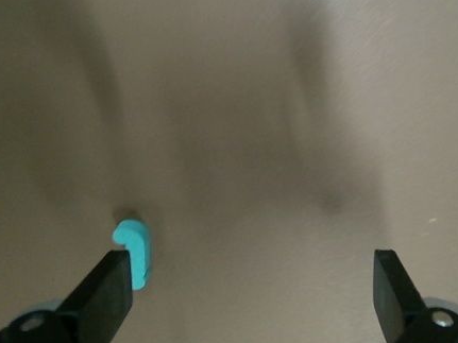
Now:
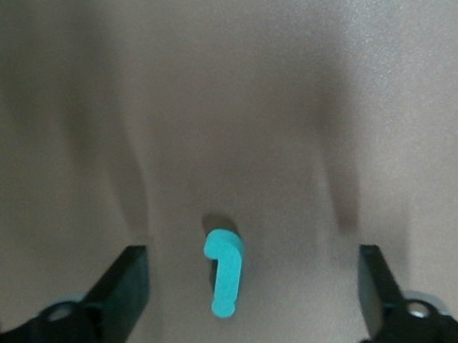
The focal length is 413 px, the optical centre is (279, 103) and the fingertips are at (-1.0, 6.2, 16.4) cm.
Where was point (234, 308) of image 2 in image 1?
[144, 283]
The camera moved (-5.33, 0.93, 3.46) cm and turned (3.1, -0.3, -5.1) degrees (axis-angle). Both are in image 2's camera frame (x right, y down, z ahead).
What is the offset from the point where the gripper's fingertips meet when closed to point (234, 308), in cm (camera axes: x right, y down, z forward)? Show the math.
Same point in image 1: (144, 283)
Lens distortion: small
Corrected for the turn = (144, 283) rotated by (-3.1, 0.3, 5.1) degrees = (126, 297)
Parallax in x = 126 - 234 = -108 px
Pixels from centre = 126 - 279 = -153 px
Depth = (focal length * move right - pixels from centre * move ahead) / parallax = (413 * (-5.33) - (-153) * 3.46) / (-108) = (-2201.29 - (-529.38)) / (-108) = -1671.91 / (-108) = 15.5 cm
Right of the camera = (x - centre x) * depth / focal length = (234 - 279) * 15.5 / 413 = -1.7 cm
Down from the camera = (y - centre y) * depth / focal length = (308 - 103) * 15.5 / 413 = 7.7 cm
Offset = (right, down, depth) - fingertips = (-1.7, 7.7, 15.5) - (-1.0, 6.2, 16.4) = (-0.7, 1.5, -0.9) cm
Between the fingers? maybe
